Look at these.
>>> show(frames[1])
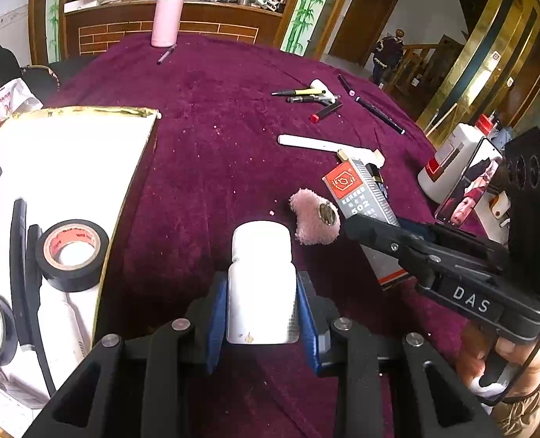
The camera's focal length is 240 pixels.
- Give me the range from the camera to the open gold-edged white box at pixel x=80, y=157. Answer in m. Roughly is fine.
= 0.19
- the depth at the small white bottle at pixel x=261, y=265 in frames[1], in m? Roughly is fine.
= 0.10
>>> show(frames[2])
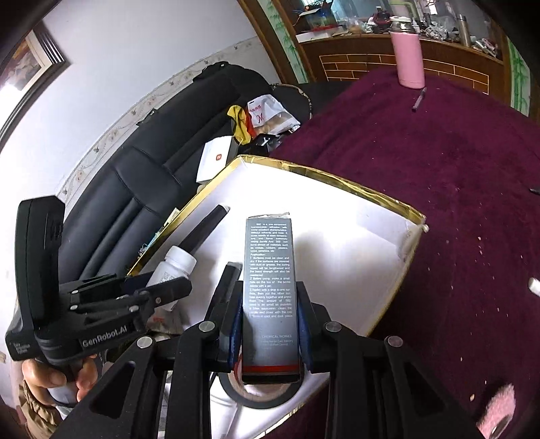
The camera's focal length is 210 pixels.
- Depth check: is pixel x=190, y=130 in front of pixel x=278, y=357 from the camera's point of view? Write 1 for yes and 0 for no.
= 0
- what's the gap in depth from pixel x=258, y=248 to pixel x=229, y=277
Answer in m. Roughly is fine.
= 0.08
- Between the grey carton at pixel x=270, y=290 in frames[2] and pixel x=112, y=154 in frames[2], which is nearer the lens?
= grey carton at pixel x=270, y=290 in frames[2]
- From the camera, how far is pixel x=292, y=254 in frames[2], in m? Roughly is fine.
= 0.11
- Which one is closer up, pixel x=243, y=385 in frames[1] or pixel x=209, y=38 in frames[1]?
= pixel x=243, y=385 in frames[1]
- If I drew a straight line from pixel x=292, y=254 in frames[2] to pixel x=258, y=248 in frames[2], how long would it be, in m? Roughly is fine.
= 0.02
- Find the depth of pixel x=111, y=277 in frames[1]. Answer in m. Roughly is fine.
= 0.13
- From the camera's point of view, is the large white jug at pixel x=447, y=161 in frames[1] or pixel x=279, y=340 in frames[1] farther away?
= large white jug at pixel x=447, y=161 in frames[1]
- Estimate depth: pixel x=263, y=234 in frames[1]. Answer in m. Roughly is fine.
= 0.11
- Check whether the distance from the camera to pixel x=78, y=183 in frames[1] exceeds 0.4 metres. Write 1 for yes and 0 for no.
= 0
